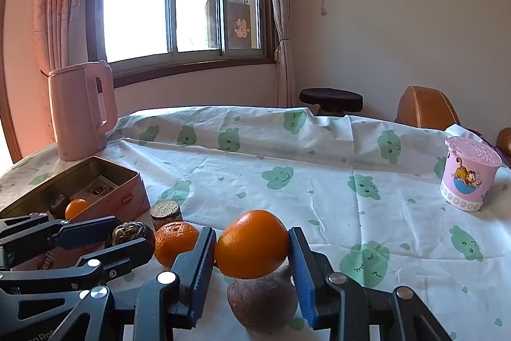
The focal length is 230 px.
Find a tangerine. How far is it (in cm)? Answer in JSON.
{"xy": [251, 246], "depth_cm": 10.3}
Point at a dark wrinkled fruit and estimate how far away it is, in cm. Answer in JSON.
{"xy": [264, 302], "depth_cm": 12.2}
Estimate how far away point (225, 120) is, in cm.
43.9
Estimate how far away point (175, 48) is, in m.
1.372
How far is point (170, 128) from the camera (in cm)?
46.5
